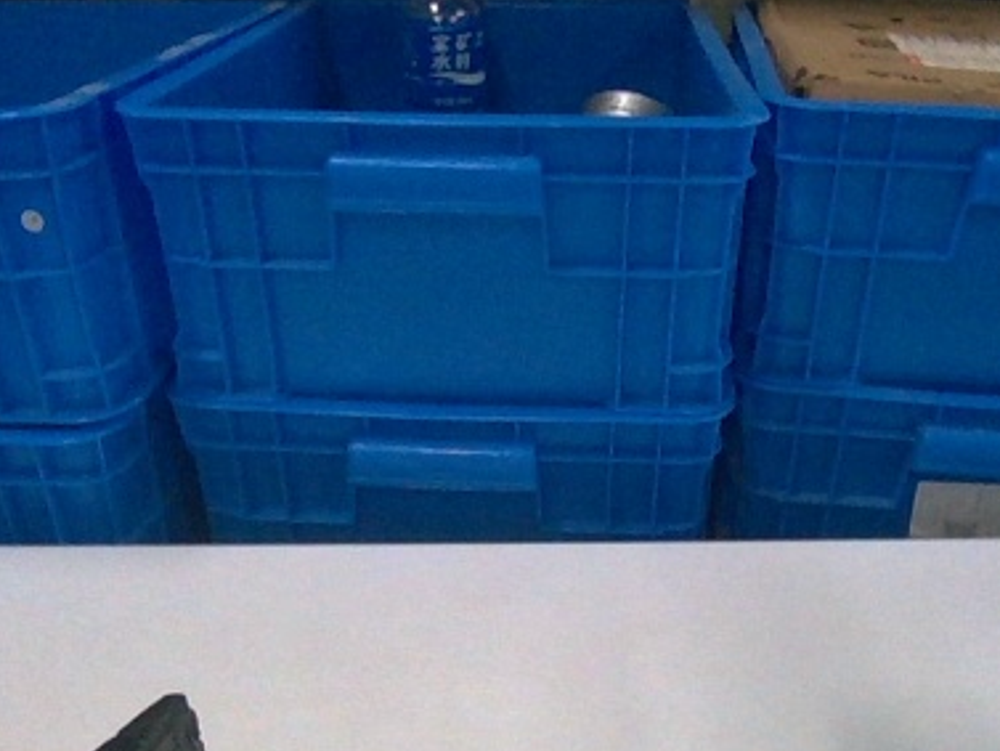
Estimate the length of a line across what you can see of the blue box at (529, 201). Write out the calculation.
Actual span ≈ 29.1 cm
Opposite edges: (156, 196), (739, 204)
Span in the image = √((739 - 156)² + (204 - 196)²) = 583 px
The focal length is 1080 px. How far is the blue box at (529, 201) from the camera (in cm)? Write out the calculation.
Depth = focal length × actual span / span in the image = 1080 × 29.1 / 583 = 53.9 cm
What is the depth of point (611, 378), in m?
0.582
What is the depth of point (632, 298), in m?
0.558
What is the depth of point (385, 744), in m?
0.449
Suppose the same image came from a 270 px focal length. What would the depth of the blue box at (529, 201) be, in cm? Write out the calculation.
Depth = focal length × actual span / span in the image = 270 × 29.1 / 583 = 13.5 cm
